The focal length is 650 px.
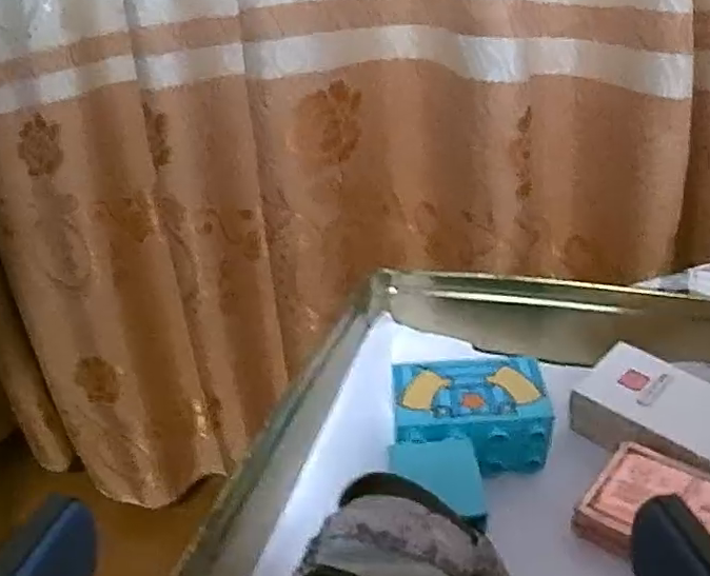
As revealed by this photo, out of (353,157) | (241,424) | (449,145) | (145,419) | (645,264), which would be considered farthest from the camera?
(145,419)

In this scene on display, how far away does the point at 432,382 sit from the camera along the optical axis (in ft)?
0.843

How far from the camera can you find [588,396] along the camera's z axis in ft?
0.829

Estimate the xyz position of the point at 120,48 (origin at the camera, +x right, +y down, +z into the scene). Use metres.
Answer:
(-0.268, -0.276, 0.669)

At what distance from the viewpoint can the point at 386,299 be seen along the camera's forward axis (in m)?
0.325

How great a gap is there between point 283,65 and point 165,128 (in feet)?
0.514

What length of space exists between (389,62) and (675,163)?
27.7cm

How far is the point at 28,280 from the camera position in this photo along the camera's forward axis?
804 mm

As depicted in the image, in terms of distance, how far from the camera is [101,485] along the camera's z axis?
0.980 m

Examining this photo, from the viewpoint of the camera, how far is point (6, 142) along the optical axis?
2.367 feet

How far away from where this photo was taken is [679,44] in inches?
15.90

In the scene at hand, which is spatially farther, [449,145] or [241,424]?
[241,424]

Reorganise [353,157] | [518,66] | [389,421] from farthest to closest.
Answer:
[353,157] > [518,66] > [389,421]

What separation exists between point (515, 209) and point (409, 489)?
357 millimetres

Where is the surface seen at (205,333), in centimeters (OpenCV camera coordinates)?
(-17.2, 5.1, 72.7)

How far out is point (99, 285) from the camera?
795 mm

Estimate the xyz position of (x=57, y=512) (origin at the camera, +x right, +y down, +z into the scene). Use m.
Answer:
(-0.048, 0.036, 0.091)

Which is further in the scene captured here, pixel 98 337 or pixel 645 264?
pixel 98 337

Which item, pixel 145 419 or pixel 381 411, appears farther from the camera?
pixel 145 419

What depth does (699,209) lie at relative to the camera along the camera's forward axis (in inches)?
18.54

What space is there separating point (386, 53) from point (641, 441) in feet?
1.475

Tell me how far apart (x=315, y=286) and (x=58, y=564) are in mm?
550

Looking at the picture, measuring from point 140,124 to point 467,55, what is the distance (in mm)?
432
